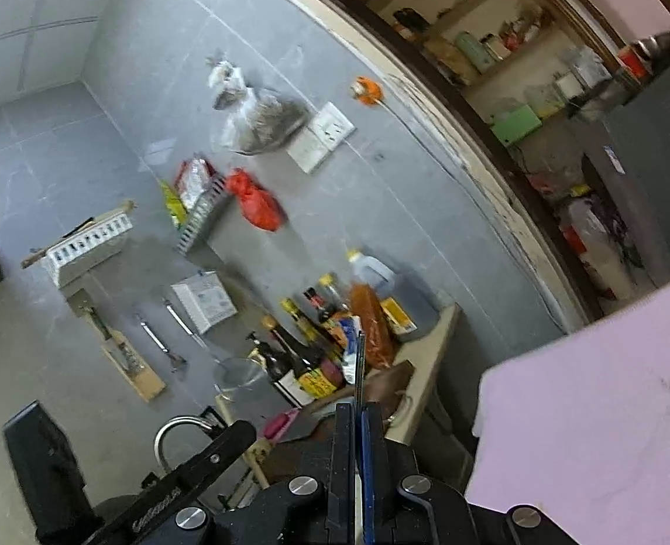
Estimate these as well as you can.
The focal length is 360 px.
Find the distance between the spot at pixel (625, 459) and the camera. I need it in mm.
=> 204 millimetres.
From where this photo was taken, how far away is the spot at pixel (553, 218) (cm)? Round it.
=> 139 centimetres.
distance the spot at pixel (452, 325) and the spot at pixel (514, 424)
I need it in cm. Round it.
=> Around 42 centimetres.
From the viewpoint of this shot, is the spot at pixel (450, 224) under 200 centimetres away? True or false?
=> True
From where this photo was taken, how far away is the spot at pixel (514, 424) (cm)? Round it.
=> I'd say 36 centimetres.
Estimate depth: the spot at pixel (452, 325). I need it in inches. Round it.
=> About 30 inches.
